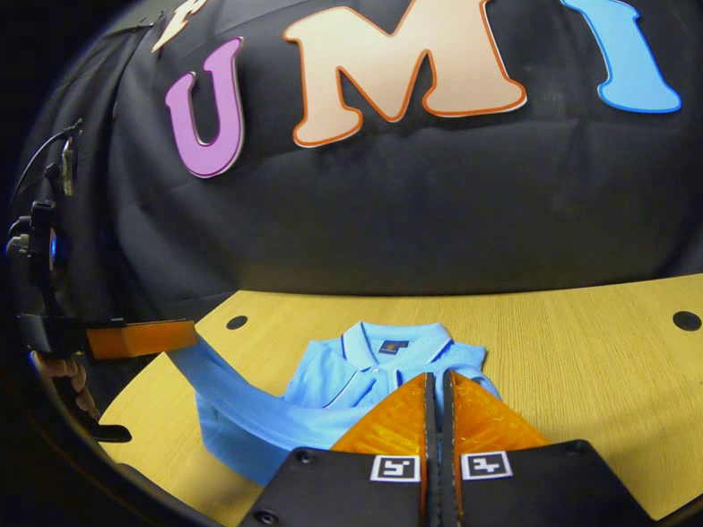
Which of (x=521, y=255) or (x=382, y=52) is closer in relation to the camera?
(x=382, y=52)

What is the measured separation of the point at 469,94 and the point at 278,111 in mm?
308

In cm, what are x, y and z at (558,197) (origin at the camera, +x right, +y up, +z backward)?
(29.2, 11.0, -32.4)

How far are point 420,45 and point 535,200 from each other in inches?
12.66

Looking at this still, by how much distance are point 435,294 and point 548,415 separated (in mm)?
321

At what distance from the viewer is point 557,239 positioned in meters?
0.356

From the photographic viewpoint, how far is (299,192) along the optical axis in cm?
48.3

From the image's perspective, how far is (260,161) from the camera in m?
0.477

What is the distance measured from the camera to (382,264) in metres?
0.505

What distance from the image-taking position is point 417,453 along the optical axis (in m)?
0.072

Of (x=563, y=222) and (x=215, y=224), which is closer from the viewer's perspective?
(x=563, y=222)

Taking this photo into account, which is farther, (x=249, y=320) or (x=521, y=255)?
(x=249, y=320)

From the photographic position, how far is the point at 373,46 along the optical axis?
31.0 centimetres

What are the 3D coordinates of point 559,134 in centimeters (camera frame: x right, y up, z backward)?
(27.4, 20.7, -27.9)

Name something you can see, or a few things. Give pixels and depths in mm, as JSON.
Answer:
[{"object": "table", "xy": [626, 385], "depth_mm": 184}, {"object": "shirt", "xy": [330, 383], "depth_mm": 368}]

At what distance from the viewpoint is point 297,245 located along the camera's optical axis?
0.554m

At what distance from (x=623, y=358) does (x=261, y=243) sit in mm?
671

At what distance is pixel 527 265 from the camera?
1.317 feet
